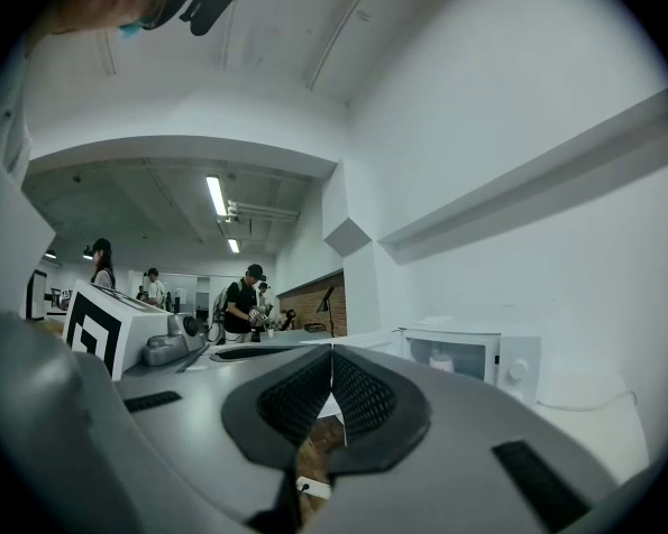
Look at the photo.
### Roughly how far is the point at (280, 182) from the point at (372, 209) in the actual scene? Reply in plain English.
The distance from the point at (280, 182) to the point at (372, 209) is 2.274 m.

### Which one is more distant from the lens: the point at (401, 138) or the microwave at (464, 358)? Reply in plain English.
Seen from the camera, of the point at (401, 138) and the microwave at (464, 358) the further one is the point at (401, 138).

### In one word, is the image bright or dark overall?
Bright

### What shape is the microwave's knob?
Round

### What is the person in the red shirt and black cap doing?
The person in the black cap is wearing a black shirt, not a red one, and is looking down with their hands in front of them.

